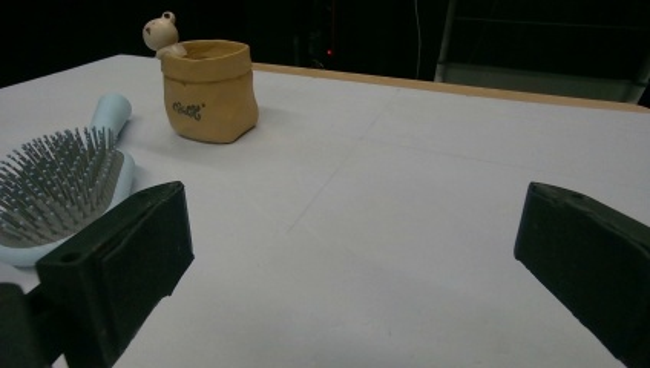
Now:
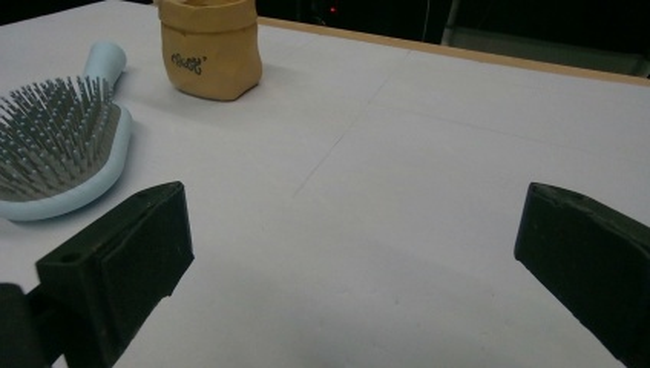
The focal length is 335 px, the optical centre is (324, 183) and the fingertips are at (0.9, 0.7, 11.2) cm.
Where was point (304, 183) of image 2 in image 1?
[298, 219]
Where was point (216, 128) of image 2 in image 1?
[214, 169]
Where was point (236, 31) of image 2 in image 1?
[232, 79]
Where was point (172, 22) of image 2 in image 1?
[173, 74]
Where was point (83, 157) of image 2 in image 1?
[86, 202]
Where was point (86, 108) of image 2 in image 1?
[91, 156]
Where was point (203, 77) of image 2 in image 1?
[202, 122]
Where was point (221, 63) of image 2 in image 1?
[219, 109]
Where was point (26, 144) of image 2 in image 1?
[34, 193]
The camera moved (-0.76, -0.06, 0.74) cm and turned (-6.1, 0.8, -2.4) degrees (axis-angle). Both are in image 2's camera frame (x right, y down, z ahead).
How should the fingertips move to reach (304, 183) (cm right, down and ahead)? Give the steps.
In image 1: (298, 219)
Lens distortion: small
Corrected for the turn = (298, 219) rotated by (6.1, -0.8, 2.4) degrees = (293, 182)
Disparity in x = 293 - 304 = -11 px
Pixels from centre = 293 - 324 = -31 px
Depth = (focal length * move right - pixels from centre * move ahead) / disparity = (335 * (-0.76) - (-31) * 0.74) / (-11) = (-254.6 - (-22.94)) / (-11) = -231.66 / (-11) = 21.1 cm
Right of the camera = (x - centre x) * depth / focal length = (304 - 324) * 21.1 / 335 = -1.3 cm
Down from the camera = (y - centre y) * depth / focal length = (183 - 183) * 21.1 / 335 = 0.0 cm
From the fingertips = (right, down, depth) - fingertips = (-1.3, 0.0, 21.1) - (0.9, 0.7, 11.2) = (-2.2, -0.7, 9.9) cm
Would closing now pinch that exact spot? no
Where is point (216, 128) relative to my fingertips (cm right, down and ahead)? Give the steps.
In image 1: (214, 169)
Lens distortion: small
Corrected for the turn = (214, 169) rotated by (6.1, -0.8, 2.4) degrees = (209, 128)
Disparity in x = 209 - 216 = -7 px, too small to triangulate
Estimated depth: about 25.6 cm
Right of the camera = (x - centre x) * depth / focal length = (216 - 324) * 25.6 / 335 = -8.3 cm
Down from the camera = (y - centre y) * depth / focal length = (128 - 183) * 25.6 / 335 = -4.2 cm
From the fingertips = (right, down, depth) - fingertips = (-8.3, -4.2, 25.6) - (0.9, 0.7, 11.2) = (-9.2, -4.9, 14.4) cm
Would closing now pinch that exact spot? no
